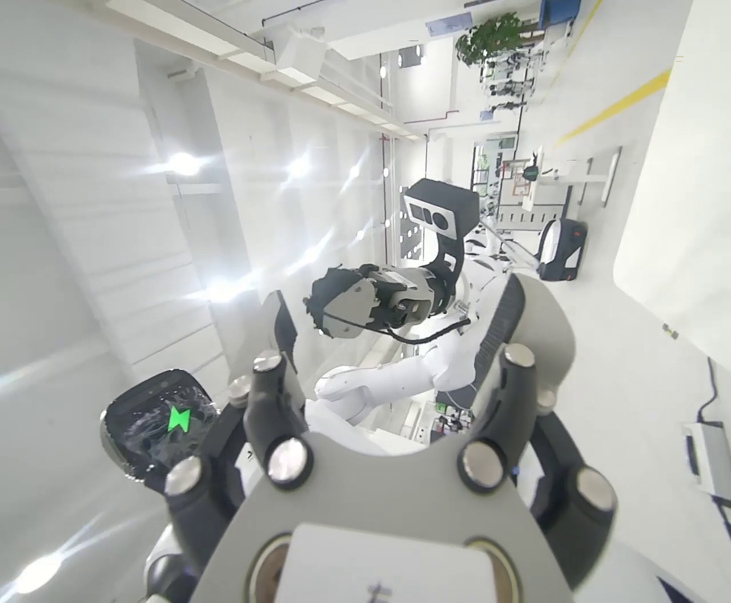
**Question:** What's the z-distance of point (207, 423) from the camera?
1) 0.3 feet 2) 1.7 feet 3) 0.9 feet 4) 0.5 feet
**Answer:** 2) 1.7 feet

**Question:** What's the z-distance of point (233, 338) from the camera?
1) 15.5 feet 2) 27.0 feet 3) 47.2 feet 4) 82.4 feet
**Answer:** 1) 15.5 feet

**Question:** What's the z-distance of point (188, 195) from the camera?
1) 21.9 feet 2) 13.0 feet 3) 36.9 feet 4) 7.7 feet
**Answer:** 2) 13.0 feet

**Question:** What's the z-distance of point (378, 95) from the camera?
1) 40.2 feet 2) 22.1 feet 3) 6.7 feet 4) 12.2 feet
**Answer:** 2) 22.1 feet

